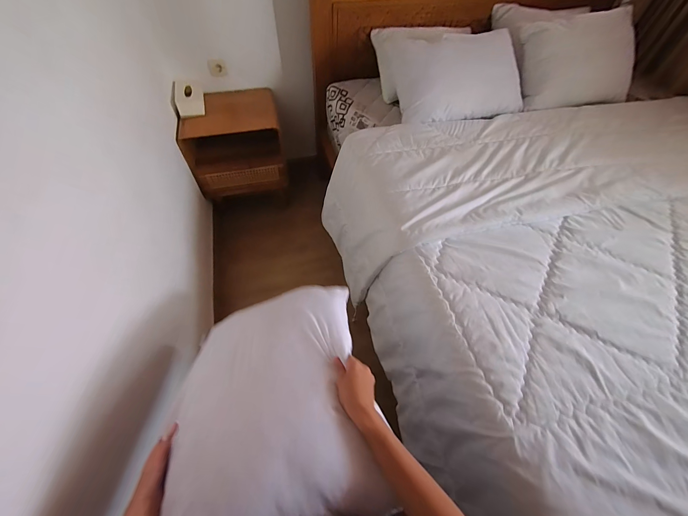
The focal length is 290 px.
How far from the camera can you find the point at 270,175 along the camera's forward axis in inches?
71.66

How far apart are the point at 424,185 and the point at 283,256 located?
3.886 ft

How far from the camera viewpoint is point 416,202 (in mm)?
1025

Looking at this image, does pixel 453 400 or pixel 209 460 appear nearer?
pixel 209 460

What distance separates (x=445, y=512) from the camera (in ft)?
1.135

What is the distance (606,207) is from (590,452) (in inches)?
34.39

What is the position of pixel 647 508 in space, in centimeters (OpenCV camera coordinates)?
(59.1, 48.9, 56.3)

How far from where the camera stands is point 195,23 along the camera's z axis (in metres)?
1.419

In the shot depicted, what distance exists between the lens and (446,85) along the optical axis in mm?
1304

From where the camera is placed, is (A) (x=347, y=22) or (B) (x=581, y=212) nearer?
(B) (x=581, y=212)

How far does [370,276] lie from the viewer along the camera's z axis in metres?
1.118

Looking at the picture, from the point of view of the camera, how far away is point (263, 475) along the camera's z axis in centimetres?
40.0

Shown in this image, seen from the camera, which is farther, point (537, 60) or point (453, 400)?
point (537, 60)

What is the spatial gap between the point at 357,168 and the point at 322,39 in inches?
31.18

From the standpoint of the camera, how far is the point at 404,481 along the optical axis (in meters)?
0.384

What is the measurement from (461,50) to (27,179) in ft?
5.264

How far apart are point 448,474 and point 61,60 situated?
146.2 centimetres

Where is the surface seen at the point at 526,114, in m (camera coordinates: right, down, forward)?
(0.911, -0.720, 1.446)

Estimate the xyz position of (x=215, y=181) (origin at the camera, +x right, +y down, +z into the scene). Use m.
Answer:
(-0.802, -0.477, 1.797)

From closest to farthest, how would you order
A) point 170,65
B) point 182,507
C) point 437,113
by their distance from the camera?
point 182,507 → point 437,113 → point 170,65

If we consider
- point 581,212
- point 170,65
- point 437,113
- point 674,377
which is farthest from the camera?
point 170,65

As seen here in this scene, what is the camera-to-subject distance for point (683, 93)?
1.750 m

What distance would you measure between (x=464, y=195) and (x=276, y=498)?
100.5 cm
